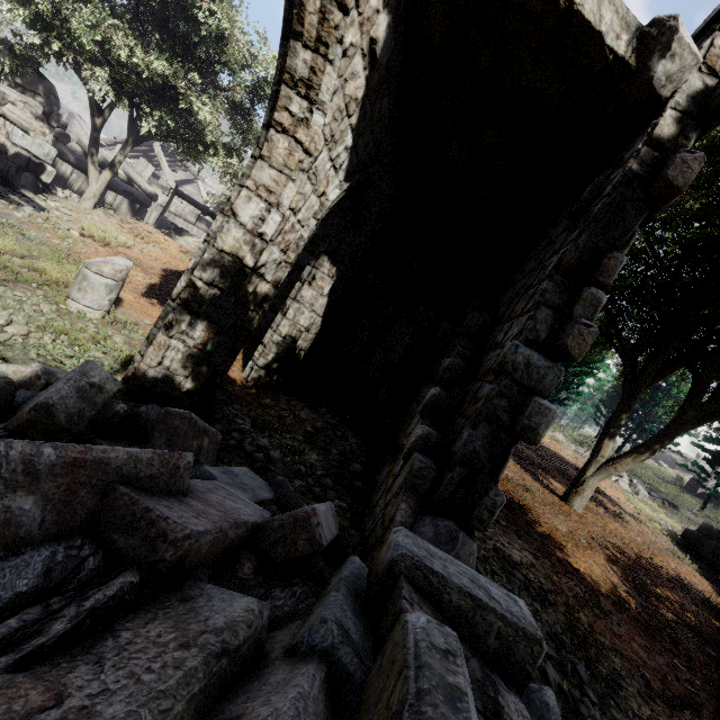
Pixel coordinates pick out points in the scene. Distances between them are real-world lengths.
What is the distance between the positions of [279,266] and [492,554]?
4.96m

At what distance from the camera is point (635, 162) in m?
3.31

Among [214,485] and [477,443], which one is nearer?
[214,485]

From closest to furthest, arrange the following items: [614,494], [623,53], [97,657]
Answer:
1. [97,657]
2. [623,53]
3. [614,494]

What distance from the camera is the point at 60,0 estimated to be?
6957mm

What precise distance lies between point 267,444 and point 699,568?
45.4ft

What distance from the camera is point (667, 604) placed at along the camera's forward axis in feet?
22.5

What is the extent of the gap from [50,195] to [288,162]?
31.6ft

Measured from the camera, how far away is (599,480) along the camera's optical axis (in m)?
9.29

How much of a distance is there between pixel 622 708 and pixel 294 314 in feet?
21.3

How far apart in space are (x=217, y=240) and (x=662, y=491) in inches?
1296

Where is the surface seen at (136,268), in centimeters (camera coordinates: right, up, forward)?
(-520, 213, 838)

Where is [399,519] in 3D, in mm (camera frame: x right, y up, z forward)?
(305, -1215, 2748)

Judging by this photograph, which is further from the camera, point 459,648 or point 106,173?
point 106,173

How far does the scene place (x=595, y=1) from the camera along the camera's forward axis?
3.19 metres

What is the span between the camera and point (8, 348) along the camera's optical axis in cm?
384

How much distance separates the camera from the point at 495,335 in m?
4.54

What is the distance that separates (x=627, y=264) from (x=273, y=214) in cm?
970

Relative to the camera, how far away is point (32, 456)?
1410 mm

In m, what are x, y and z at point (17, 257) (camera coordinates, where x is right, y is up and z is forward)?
(-5.49, 1.65, 5.77)

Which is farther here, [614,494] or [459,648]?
[614,494]

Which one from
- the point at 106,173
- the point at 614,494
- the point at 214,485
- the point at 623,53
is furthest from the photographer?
the point at 614,494

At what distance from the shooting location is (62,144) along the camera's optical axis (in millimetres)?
13562
